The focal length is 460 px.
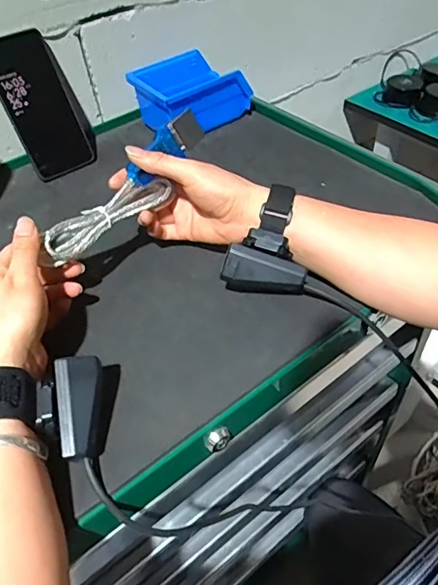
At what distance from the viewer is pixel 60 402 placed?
0.315 m

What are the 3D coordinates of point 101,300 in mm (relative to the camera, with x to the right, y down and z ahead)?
(-112, 8, 438)

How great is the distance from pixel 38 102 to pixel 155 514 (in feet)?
1.613

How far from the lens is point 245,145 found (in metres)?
0.620

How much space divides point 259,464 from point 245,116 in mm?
474

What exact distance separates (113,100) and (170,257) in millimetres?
320

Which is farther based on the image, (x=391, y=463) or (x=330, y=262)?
(x=391, y=463)

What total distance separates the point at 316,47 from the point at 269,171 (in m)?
0.535

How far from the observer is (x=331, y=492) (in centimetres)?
67.5

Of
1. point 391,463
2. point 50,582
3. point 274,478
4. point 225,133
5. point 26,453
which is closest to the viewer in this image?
point 50,582

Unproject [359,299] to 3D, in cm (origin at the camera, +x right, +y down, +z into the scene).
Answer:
(12.2, 0.6, 40.1)

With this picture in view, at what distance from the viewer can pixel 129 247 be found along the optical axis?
49.6 centimetres

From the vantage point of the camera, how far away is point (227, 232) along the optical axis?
427 millimetres

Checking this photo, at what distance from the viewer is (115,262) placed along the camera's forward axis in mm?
484

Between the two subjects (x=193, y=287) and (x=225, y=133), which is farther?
(x=225, y=133)

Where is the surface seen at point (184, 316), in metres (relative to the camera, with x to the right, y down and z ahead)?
(-0.031, 0.021, 0.415)

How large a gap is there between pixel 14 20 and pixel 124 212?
31.8cm

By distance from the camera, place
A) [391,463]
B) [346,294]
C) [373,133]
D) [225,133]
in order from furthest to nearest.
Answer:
1. [391,463]
2. [373,133]
3. [225,133]
4. [346,294]

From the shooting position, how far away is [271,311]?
16.26 inches

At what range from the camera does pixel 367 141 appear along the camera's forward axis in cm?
104.0

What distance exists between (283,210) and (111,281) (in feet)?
0.605

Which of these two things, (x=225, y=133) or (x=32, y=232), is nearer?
(x=32, y=232)

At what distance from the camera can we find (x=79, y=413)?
1.036ft
